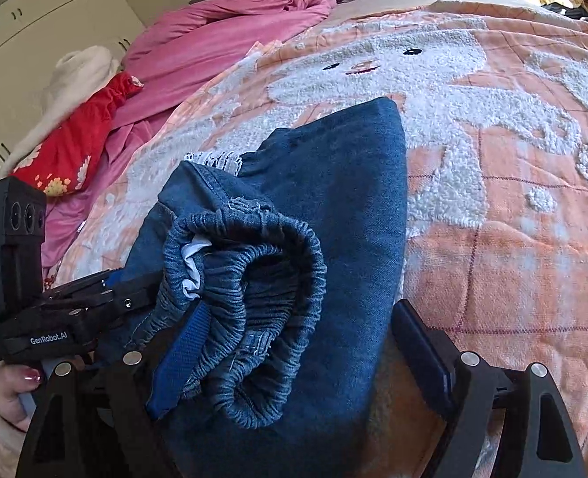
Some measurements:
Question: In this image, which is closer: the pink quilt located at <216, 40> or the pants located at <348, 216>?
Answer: the pants

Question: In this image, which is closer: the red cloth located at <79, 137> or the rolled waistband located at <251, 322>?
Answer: the rolled waistband

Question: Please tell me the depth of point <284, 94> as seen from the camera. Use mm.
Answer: ~301 mm

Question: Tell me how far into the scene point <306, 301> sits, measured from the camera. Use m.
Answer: ~0.097 m

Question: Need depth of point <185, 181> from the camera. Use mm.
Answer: ~171 mm

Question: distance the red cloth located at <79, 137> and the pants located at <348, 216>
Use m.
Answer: ~0.705 m

